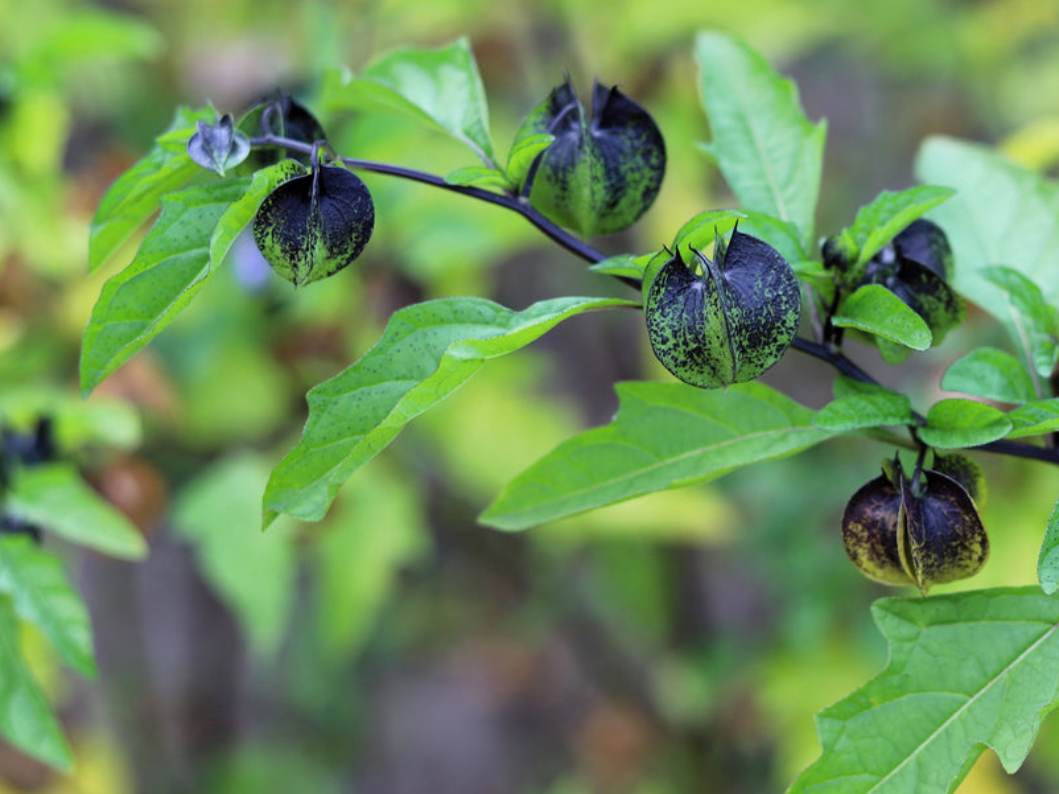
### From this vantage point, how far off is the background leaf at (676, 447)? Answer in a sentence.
The camera depth at the background leaf at (676, 447) is 33.7 cm.

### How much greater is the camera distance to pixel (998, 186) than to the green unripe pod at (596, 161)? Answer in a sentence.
The additional distance from the camera to pixel (998, 186), beyond the green unripe pod at (596, 161), is 6.4 cm.

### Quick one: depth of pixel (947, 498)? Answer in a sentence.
The z-distance from the camera to pixel (947, 498) is 33.2 cm.

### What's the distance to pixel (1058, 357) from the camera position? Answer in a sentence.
The picture puts pixel (1058, 357) at a depth of 35.0 cm.

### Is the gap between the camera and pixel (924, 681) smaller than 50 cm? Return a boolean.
true

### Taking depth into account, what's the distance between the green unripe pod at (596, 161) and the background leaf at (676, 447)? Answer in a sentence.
Going straight from the green unripe pod at (596, 161) to the background leaf at (676, 447) covers 5.2 cm.

